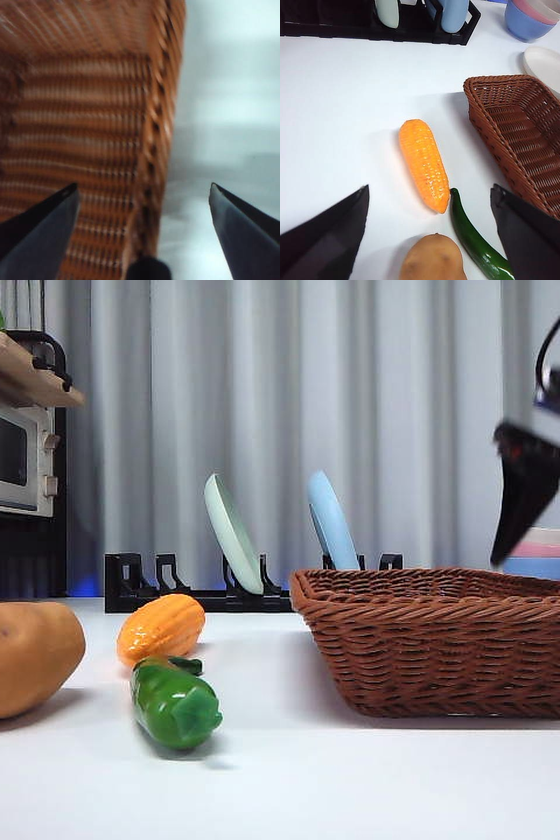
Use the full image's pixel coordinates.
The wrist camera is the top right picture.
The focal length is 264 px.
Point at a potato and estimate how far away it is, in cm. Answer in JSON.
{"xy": [433, 259], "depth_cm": 25.3}
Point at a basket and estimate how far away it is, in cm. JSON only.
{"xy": [537, 146], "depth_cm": 46.7}
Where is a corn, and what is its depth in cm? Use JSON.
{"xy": [424, 165], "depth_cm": 33.8}
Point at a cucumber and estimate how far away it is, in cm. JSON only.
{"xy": [476, 241], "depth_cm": 31.7}
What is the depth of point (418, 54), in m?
0.552
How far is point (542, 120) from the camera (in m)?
0.494
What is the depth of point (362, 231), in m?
0.118
